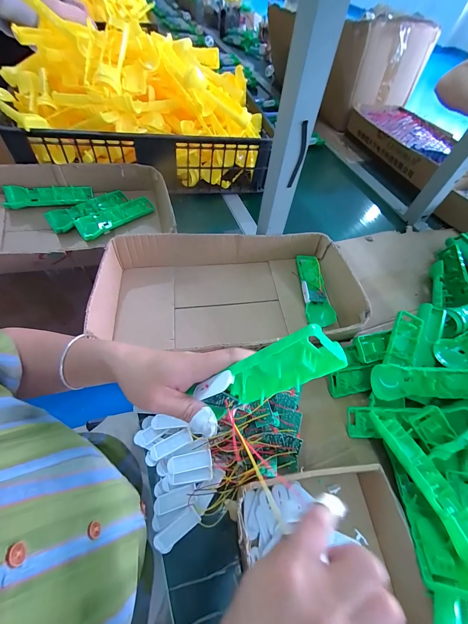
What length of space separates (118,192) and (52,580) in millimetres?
617

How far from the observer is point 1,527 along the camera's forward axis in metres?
0.169

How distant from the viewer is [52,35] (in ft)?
1.650

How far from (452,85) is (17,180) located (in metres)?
1.269

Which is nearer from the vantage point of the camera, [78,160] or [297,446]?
[297,446]

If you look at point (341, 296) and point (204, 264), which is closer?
point (341, 296)

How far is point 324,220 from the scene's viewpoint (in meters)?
1.263

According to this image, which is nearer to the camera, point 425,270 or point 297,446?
point 297,446

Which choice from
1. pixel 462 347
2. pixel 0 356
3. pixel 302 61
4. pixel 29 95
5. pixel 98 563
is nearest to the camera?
pixel 98 563

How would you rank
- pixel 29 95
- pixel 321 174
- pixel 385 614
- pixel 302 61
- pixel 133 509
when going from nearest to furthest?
pixel 385 614 → pixel 133 509 → pixel 302 61 → pixel 29 95 → pixel 321 174

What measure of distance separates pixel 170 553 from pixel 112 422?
0.220 m

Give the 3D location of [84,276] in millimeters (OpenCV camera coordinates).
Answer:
(-387, -92, 670)

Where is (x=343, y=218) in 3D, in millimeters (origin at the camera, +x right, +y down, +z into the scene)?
(526, -450, 1252)

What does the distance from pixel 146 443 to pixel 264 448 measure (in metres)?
0.160

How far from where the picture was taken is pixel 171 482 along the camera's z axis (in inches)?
13.04

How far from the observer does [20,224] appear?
0.531 meters

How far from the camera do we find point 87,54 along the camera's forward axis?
485mm

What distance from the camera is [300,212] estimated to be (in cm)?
122.0

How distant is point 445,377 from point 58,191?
0.782 m

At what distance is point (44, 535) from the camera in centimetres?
18.9

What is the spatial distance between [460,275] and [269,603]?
25.15 inches

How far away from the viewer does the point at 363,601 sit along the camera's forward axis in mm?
155

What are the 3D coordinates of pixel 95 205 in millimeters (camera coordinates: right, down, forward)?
(-298, -229, 558)
